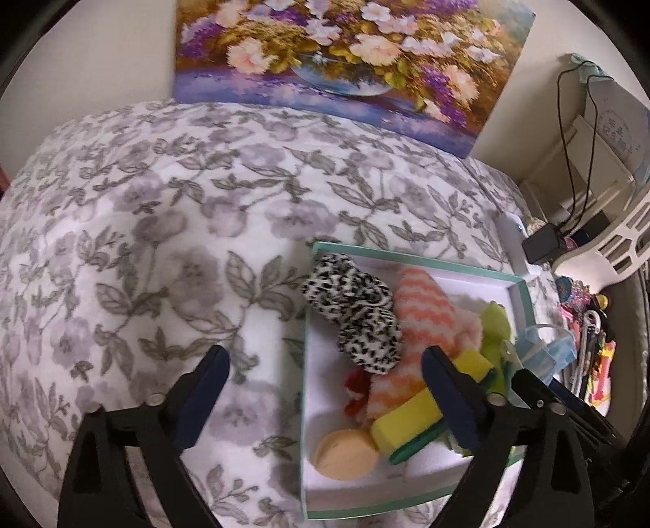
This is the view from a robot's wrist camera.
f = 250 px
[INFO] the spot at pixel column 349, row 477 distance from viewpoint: 150 mm
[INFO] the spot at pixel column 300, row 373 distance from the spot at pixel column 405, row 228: 205 mm
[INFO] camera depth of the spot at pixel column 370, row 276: 192 mm
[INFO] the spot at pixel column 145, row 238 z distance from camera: 216 mm
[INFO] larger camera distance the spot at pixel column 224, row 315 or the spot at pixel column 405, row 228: the spot at pixel column 405, row 228
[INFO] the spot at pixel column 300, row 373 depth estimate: 197 mm
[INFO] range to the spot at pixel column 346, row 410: 185 mm
